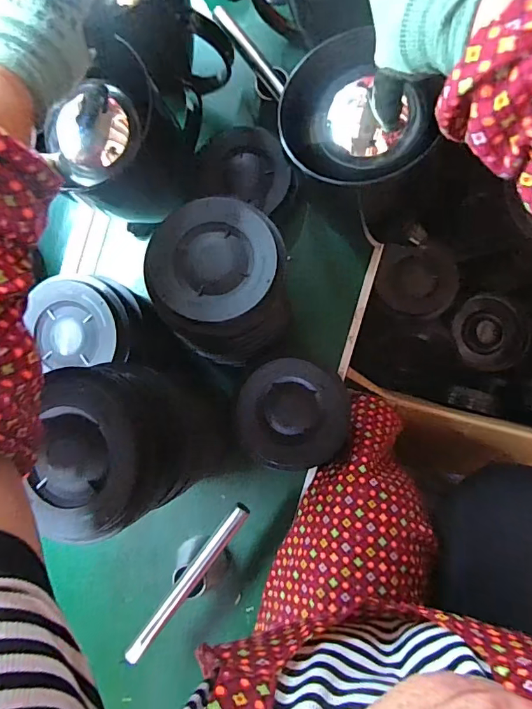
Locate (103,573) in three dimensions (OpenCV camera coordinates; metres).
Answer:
(-0.195, 0.263, 0.549)

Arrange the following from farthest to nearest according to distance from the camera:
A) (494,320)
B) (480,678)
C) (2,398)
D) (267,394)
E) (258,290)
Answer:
(494,320)
(267,394)
(258,290)
(480,678)
(2,398)

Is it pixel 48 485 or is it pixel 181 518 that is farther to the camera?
pixel 181 518

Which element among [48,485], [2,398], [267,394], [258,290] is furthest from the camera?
[267,394]

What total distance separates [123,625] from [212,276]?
1.451 ft

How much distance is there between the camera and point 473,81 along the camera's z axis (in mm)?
230

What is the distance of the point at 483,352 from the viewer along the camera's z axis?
740 mm

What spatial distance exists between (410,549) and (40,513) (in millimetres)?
332

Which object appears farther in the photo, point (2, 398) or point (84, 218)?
point (84, 218)

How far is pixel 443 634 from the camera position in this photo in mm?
302

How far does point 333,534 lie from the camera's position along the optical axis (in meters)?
0.447

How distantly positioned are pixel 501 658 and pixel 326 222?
1.409 feet

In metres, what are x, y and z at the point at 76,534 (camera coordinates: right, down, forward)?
(-0.129, 0.122, 0.311)

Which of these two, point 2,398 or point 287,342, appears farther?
point 287,342

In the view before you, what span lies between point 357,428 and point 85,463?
29.5 centimetres

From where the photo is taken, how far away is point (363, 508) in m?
0.448

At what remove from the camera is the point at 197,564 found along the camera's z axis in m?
0.479

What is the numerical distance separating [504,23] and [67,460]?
0.360m

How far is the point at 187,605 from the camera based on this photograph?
0.535m

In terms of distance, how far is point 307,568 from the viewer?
455 millimetres

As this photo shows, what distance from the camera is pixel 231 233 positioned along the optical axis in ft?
1.305

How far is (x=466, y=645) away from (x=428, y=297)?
446mm

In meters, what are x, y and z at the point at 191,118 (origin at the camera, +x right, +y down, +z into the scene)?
(-0.084, -0.265, 0.513)
